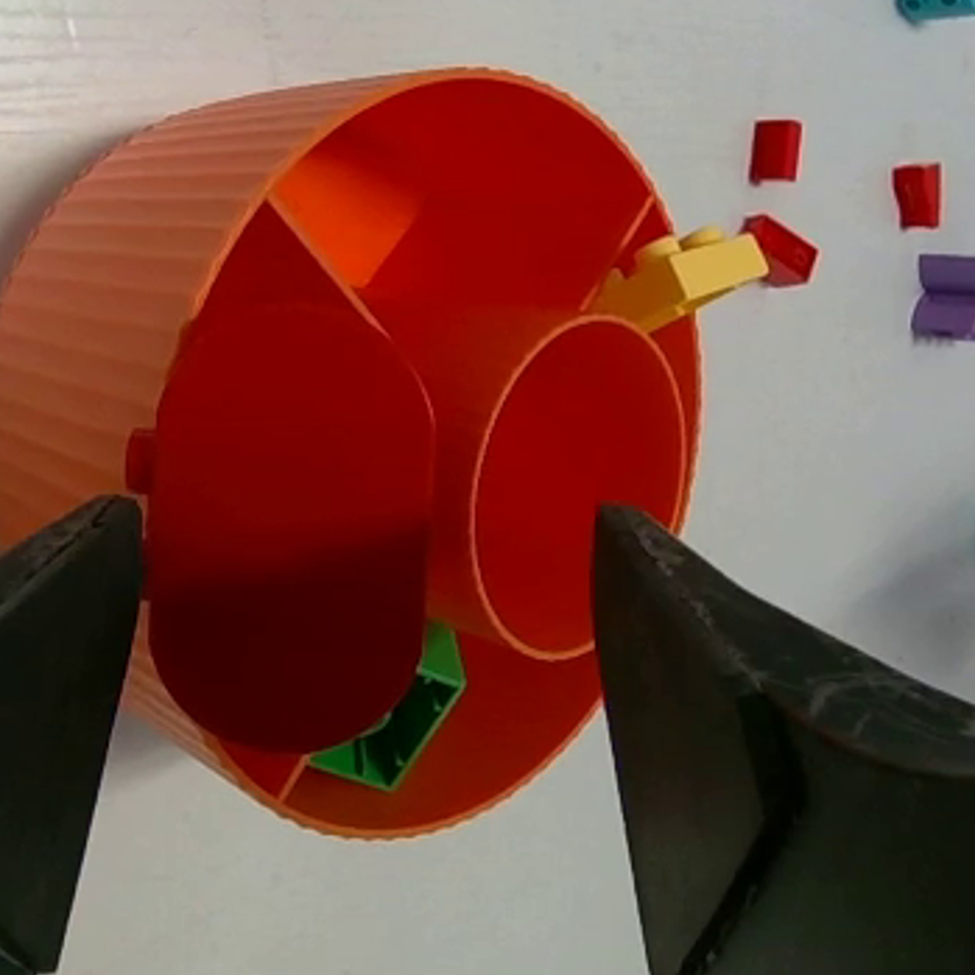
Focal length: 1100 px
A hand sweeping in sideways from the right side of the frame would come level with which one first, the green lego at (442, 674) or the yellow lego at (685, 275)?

The yellow lego.

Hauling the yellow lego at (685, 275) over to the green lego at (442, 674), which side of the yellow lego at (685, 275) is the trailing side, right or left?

Right.

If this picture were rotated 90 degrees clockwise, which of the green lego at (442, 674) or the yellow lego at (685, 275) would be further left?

The green lego.

